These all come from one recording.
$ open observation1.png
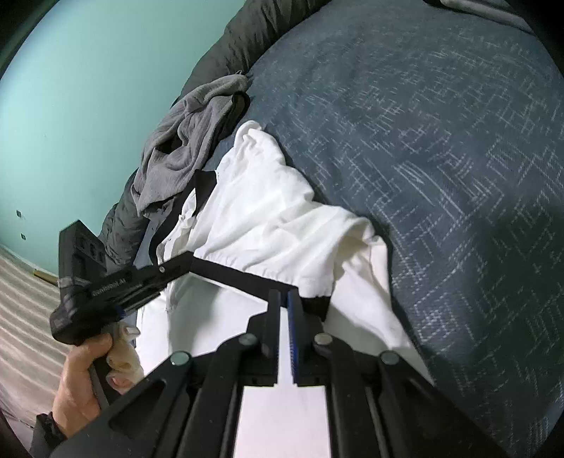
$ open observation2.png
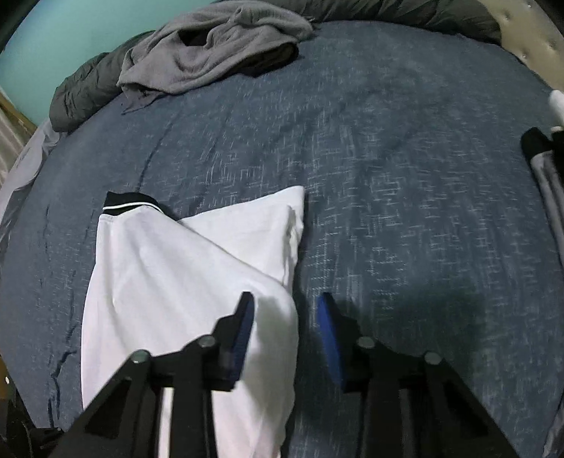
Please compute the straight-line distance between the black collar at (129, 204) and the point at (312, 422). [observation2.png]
Looks like 24 centimetres.
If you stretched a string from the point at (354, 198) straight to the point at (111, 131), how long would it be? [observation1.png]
The distance is about 121 centimetres.
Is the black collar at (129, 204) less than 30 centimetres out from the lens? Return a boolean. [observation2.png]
True
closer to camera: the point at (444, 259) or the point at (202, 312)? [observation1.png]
The nearer one is the point at (444, 259).
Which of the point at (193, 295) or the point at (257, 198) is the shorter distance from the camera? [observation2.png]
The point at (193, 295) sits closer.
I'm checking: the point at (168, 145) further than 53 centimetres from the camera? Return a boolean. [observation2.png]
False
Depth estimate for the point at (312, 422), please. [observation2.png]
Looks like 11 centimetres.
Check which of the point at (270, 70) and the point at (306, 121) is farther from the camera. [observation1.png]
I think the point at (270, 70).
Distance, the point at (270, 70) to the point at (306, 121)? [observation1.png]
Around 34 centimetres.
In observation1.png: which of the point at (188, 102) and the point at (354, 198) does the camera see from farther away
the point at (188, 102)
